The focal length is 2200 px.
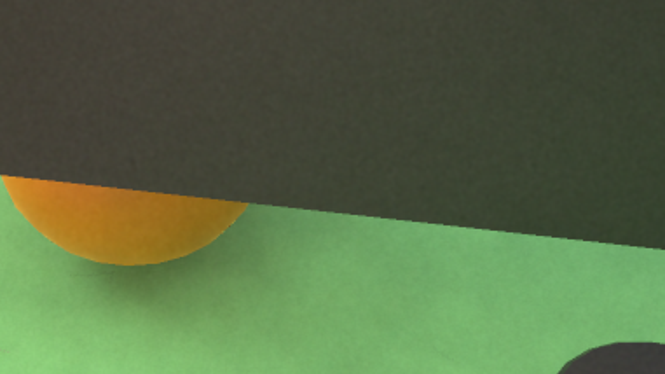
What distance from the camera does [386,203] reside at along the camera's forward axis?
423 millimetres

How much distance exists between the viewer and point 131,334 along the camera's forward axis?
0.578m

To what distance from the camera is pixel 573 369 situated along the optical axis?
0.561 metres

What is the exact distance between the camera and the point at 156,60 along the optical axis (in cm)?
40.5

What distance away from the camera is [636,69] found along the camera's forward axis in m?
0.392

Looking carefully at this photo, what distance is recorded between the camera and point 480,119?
1.329ft
